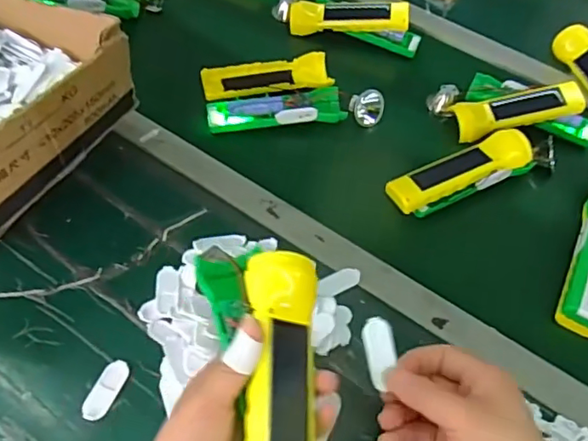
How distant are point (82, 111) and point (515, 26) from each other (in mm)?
818

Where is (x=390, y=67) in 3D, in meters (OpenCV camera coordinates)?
(0.139, -0.221, 0.811)

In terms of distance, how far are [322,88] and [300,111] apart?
57 mm

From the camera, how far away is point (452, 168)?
625mm

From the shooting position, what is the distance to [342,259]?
564 mm

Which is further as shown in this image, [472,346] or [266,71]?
[266,71]

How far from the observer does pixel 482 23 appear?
1.018 metres

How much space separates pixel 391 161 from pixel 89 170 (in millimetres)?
355

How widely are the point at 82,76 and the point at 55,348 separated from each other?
23.4 cm

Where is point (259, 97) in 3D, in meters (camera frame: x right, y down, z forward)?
(-0.043, -0.150, 0.686)

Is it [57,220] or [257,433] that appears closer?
[257,433]

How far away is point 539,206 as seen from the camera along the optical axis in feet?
2.262

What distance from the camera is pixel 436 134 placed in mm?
743

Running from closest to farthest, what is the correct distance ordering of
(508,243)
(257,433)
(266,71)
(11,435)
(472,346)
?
(257,433) → (11,435) → (472,346) → (508,243) → (266,71)

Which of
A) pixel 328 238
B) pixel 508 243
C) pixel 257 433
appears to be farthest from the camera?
pixel 508 243

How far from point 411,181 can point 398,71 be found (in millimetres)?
264

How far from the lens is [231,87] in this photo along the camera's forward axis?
73.0 centimetres

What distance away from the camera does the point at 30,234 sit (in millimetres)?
557

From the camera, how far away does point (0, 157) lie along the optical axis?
1.363ft

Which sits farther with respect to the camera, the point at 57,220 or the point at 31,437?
the point at 57,220

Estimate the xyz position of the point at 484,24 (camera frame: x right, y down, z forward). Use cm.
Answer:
(34.6, -35.6, 101.6)

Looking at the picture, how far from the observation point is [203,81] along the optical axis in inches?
28.39

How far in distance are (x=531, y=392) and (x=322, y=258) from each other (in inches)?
8.85
